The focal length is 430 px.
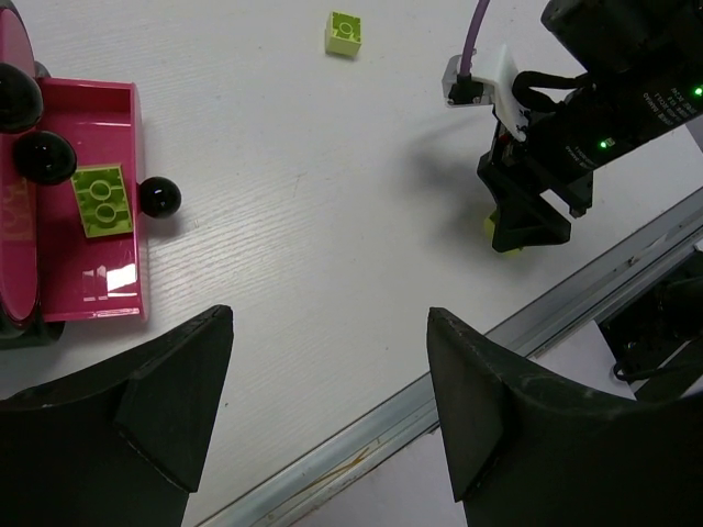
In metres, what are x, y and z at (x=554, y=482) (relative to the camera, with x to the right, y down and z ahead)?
(0.030, 0.030, 0.060)

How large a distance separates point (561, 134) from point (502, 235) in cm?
11.2

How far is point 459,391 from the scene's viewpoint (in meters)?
0.105

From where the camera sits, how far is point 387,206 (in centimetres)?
41.0

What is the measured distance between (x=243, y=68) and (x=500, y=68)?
0.230 metres

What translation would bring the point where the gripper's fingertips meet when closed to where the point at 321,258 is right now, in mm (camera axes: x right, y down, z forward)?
(-14, -25, 228)

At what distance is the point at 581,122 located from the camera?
11.35 inches

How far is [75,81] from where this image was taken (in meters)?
0.303

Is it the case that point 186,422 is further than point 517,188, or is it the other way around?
point 517,188

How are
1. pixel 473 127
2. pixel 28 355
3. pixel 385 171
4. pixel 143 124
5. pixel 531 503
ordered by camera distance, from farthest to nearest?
pixel 473 127, pixel 385 171, pixel 143 124, pixel 28 355, pixel 531 503

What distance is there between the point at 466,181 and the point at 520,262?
0.329 feet

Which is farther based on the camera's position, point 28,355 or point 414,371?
point 414,371

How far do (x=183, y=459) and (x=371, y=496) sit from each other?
272 millimetres

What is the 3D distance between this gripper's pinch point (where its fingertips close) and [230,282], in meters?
0.216

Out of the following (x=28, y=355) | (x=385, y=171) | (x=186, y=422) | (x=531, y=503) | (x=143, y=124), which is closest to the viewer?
(x=531, y=503)

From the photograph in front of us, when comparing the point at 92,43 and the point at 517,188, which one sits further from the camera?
the point at 92,43

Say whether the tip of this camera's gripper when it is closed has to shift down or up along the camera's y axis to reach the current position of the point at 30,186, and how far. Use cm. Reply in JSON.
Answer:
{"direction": "up", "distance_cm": 6.4}

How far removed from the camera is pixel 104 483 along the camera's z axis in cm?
7.3

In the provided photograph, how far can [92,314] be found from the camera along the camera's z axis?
0.891 ft

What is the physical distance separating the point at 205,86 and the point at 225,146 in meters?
0.061

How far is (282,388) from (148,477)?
0.846 ft

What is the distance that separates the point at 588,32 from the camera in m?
0.248

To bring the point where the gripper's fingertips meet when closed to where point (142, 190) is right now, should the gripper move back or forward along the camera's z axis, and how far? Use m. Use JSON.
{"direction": "forward", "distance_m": 0.153}

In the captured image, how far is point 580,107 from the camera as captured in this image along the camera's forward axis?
284mm

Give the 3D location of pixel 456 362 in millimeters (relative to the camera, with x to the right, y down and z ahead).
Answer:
(29, 24, 108)

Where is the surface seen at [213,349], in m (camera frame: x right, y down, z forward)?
(-0.039, 0.025, 0.130)

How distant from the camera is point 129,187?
0.320m
